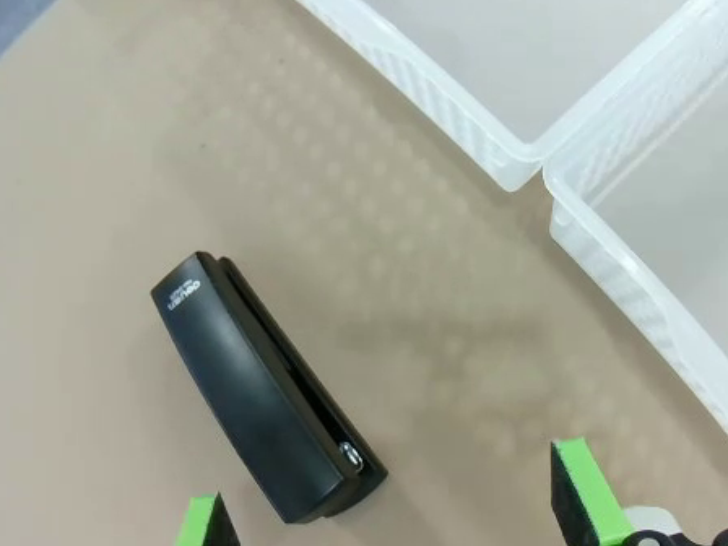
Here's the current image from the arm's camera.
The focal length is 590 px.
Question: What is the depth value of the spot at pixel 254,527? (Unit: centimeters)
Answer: 24.0 cm.

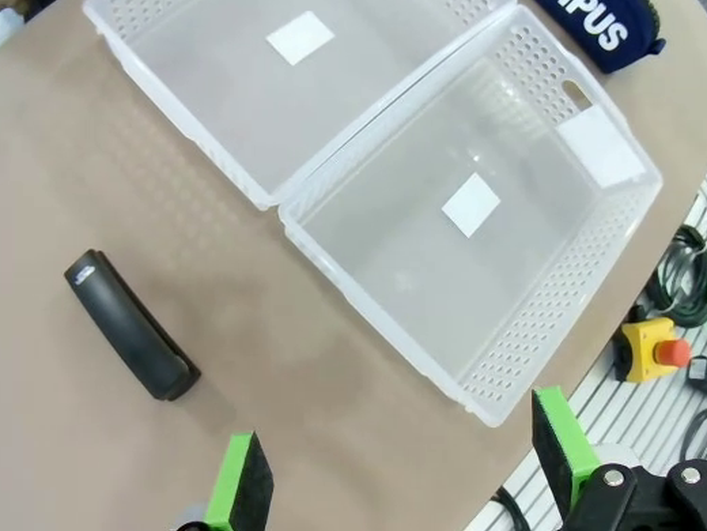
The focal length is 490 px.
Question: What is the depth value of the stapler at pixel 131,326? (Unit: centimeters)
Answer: 29.7 cm.

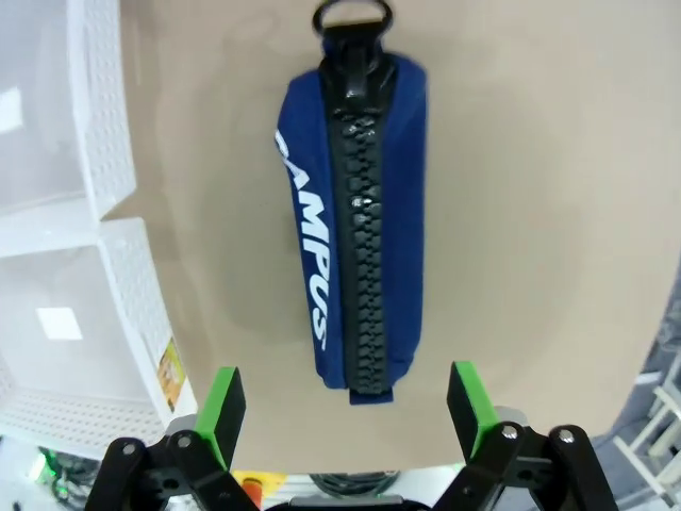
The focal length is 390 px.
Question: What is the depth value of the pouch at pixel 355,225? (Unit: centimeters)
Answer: 16.7 cm.

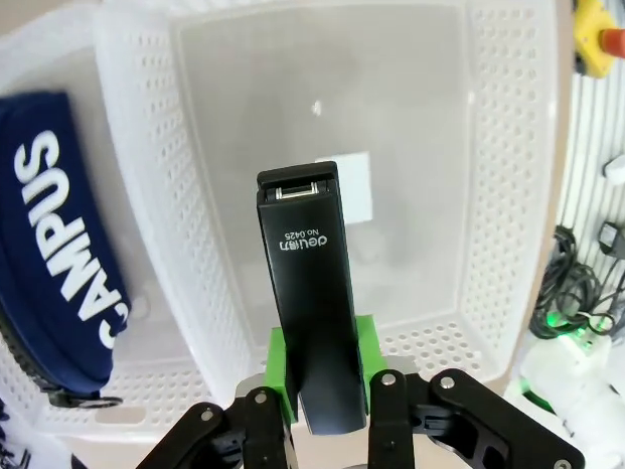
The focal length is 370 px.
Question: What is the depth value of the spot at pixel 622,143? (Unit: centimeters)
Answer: 40.0 cm.

